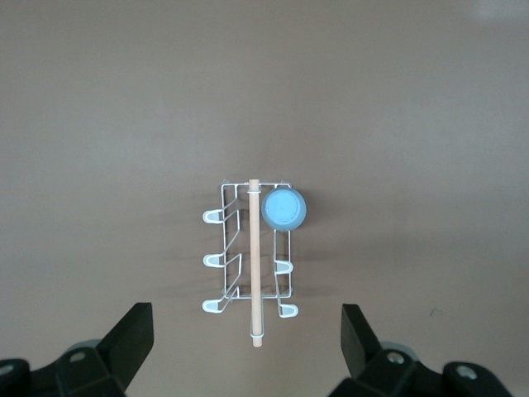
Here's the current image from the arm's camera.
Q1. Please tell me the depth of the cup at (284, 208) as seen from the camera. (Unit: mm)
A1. Roughly 472 mm.

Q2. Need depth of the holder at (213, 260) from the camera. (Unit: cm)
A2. The camera is 48.6 cm from the holder at (213, 260).

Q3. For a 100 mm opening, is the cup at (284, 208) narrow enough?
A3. yes

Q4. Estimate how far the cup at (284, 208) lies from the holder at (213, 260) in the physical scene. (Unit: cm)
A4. ~13.3 cm

